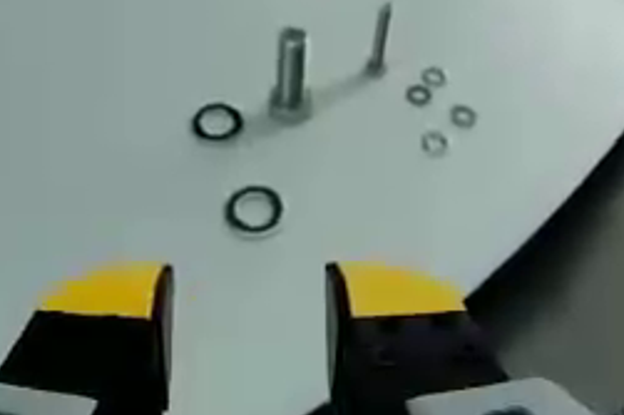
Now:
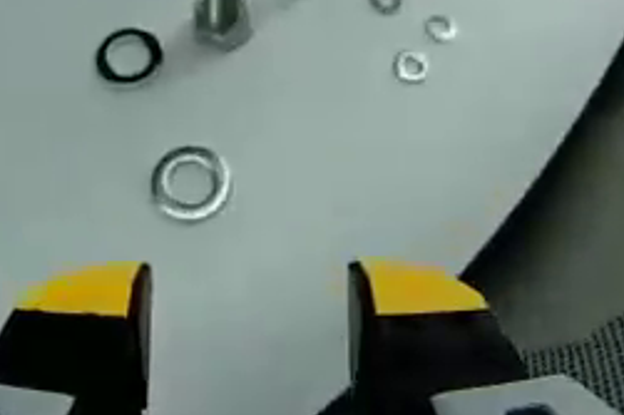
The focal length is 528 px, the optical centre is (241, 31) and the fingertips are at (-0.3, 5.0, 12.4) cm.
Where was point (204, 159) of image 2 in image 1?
[267, 197]
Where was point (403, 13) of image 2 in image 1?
[433, 104]
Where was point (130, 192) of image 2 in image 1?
[209, 216]
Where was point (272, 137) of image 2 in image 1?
[325, 186]
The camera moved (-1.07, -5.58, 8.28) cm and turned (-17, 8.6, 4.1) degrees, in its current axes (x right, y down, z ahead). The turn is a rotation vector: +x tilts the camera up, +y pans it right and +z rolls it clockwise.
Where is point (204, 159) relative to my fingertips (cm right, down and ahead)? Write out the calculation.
Same point in image 1: (267, 197)
Lens distortion: small
With the camera's turn undone = (267, 197) rotated by (17, -8.6, -4.1) degrees = (193, 36)
Parallax in y = 36 - 159 = -123 px
Pixels from centre = 36 - 31 = 5 px
Depth = (focal length * move down - pixels from centre * move ahead) / parallax = (528 * (-5.58) - 5 * 8.28) / (-123) = (-2946.24 - 41.4) / (-123) = -2987.64 / (-123) = 24.3 cm
Right of the camera = (x - centre x) * depth / focal length = (204 - 241) * 24.3 / 528 = -1.7 cm
Down from the camera = (y - centre y) * depth / focal length = (159 - 31) * 24.3 / 528 = 5.9 cm
From the fingertips = (right, down, depth) - fingertips = (-1.7, 5.9, 24.3) - (-0.3, 5.0, 12.4) = (-1.4, 0.9, 11.9) cm
Between the fingers? no
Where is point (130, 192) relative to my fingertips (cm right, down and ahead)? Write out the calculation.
Same point in image 1: (209, 216)
Lens distortion: small
With the camera's turn undone = (209, 216) rotated by (17, -8.6, -4.1) degrees = (139, 58)
Parallax in y = 58 - 192 = -134 px
Pixels from centre = 58 - 31 = 27 px
Depth = (focal length * move down - pixels from centre * move ahead) / parallax = (528 * (-5.58) - 27 * 8.28) / (-134) = (-2946.24 - 223.56) / (-134) = -3169.8 / (-134) = 23.7 cm
Right of the camera: about -5.2 cm
Down from the camera: about 7.6 cm
From the fingertips = (right, down, depth) - fingertips = (-5.2, 7.6, 23.7) - (-0.3, 5.0, 12.4) = (-4.9, 2.6, 11.3) cm
Between the fingers? no
